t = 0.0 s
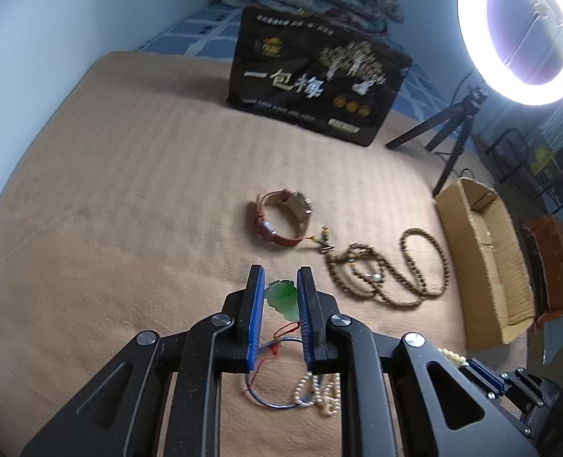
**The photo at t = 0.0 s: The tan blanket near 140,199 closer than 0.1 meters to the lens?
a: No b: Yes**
a

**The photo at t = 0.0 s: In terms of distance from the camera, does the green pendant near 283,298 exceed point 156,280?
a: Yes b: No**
b

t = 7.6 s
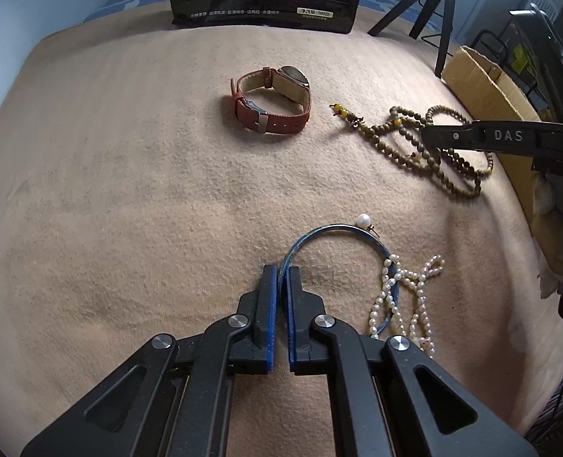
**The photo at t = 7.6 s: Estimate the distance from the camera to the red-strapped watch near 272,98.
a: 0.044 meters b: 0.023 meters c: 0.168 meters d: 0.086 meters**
c

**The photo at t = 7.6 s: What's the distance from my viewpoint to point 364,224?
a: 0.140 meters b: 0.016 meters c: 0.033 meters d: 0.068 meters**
a

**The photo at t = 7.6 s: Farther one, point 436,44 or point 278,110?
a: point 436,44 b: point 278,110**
a

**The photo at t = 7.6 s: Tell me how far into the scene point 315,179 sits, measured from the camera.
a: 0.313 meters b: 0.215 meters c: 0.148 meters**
c

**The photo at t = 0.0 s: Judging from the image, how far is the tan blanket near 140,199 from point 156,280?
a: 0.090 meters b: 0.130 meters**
a

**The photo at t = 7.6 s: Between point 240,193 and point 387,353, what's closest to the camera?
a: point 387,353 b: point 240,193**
a

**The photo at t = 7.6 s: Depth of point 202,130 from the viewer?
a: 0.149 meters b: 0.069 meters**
a

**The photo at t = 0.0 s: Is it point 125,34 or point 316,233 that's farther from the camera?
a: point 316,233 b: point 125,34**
b

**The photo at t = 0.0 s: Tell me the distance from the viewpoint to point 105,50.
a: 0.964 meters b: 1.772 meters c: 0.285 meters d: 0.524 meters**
c

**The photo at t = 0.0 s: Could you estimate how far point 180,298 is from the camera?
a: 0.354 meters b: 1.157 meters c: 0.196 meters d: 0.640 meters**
c

